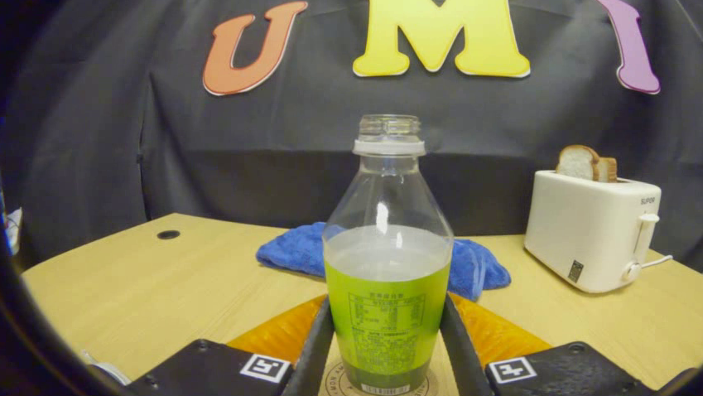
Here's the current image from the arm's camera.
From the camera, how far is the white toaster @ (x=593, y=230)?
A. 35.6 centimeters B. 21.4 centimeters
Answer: B
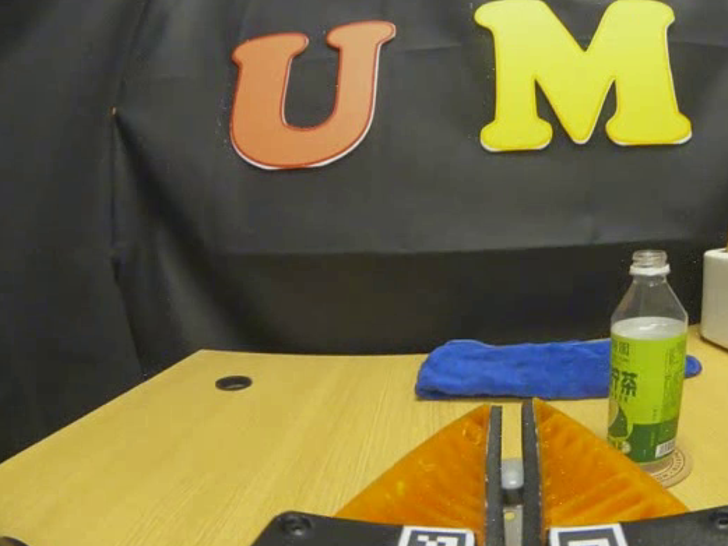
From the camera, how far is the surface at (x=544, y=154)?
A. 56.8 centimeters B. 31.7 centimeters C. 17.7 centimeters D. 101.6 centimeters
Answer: A
